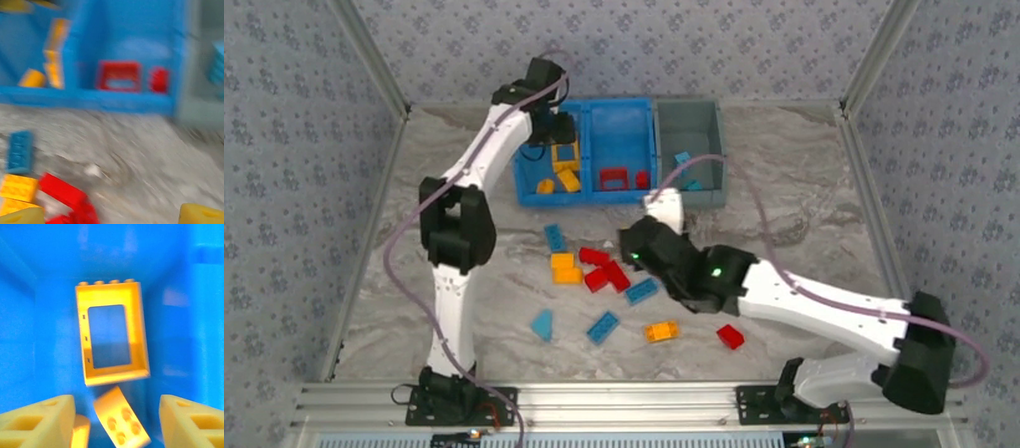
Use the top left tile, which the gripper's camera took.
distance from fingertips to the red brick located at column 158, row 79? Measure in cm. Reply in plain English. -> From the end effector fingertips to the red brick located at column 158, row 79 it is 29.3cm.
